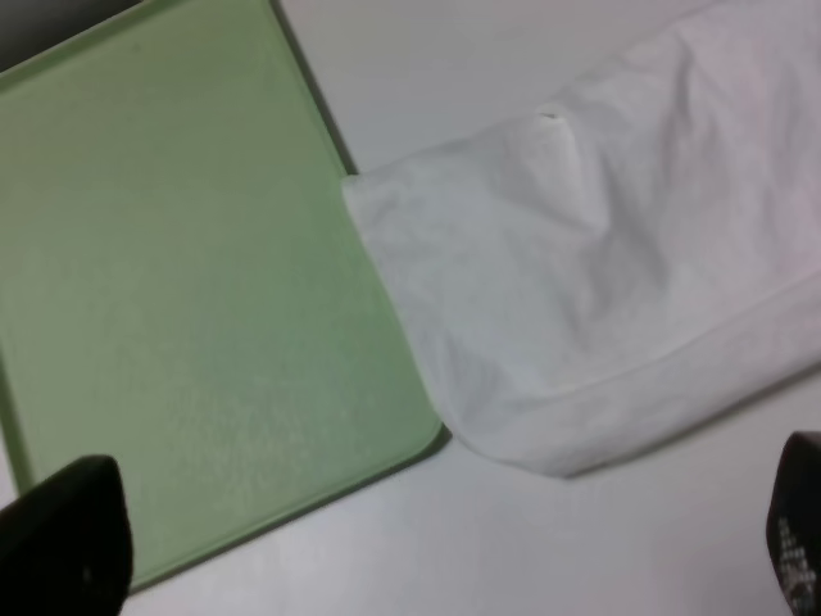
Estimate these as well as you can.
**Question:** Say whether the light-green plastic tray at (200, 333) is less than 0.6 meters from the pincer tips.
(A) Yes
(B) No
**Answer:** (A) Yes

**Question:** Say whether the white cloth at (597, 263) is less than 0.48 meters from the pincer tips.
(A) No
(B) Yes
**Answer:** (B) Yes

